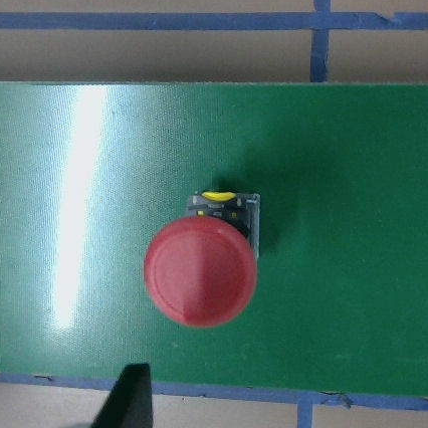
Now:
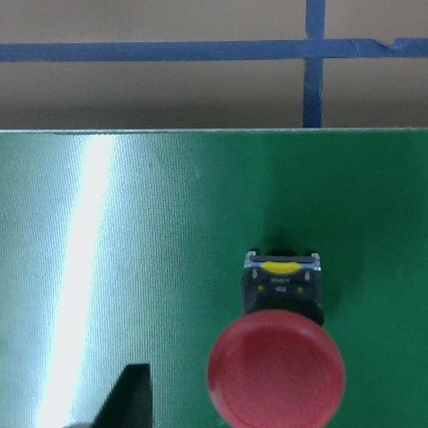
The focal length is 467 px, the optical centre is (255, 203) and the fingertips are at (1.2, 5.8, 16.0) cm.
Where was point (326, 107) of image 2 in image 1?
[330, 74]
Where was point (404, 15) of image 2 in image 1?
out of view
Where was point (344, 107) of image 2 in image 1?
[347, 74]
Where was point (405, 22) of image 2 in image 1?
out of view
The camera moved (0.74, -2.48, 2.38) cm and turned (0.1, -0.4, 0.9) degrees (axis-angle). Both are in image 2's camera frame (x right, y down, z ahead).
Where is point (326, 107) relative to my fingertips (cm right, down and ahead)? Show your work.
Match in image 1: (330, 74)
Lens distortion: small
With the camera's turn undone = (330, 74) rotated by (-0.1, 0.4, -0.9) degrees = (331, 74)
Disparity in y = 74 - 107 = -33 px
Pixels from centre = 74 - 203 = -129 px
Depth = (focal length × move down - pixels from centre × move ahead) / disparity = (467 × (-2.48) - (-129) × 2.38) / (-33) = (-1158.16 - (-307.02)) / (-33) = -851.14 / (-33) = 25.8 cm
Right of the camera = (x - centre x) × depth / focal length = (326 - 255) × 25.8 / 467 = 3.9 cm
Down from the camera = (y - centre y) × depth / focal length = (107 - 203) × 25.8 / 467 = -5.3 cm
From the fingertips = (right, down, depth) - fingertips = (3.9, -5.3, 25.8) - (1.2, 5.8, 16.0) = (2.7, -11.1, 9.8) cm
Between the fingers? no
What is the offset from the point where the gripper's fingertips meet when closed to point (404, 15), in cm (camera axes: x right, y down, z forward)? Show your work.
Match in image 1: out of view, so can't triangulate
Depth ≈ 24.4 cm
Right of the camera = (x - centre x) × depth / focal length = (404 - 255) × 24.4 / 467 = 7.8 cm
Down from the camera = (y - centre y) × depth / focal length = (15 - 203) × 24.4 / 467 = -9.8 cm
From the fingertips = (right, down, depth) - fingertips = (7.8, -9.8, 24.4) - (1.2, 5.8, 16.0) = (6.6, -15.6, 8.4) cm
Between the fingers? no
